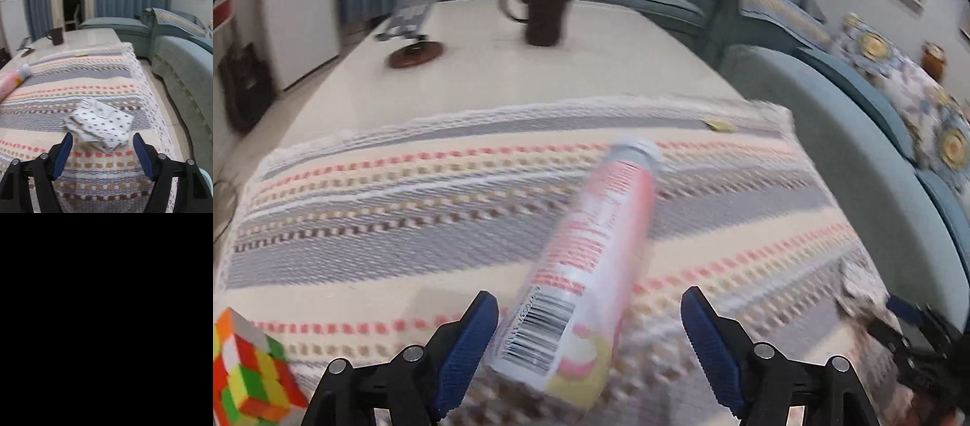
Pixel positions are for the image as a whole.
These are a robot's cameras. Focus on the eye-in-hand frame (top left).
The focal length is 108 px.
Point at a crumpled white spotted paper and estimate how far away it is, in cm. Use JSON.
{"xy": [102, 124], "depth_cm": 13.9}
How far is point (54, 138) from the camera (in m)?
0.139
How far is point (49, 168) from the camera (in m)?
0.063
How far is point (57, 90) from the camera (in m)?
0.203
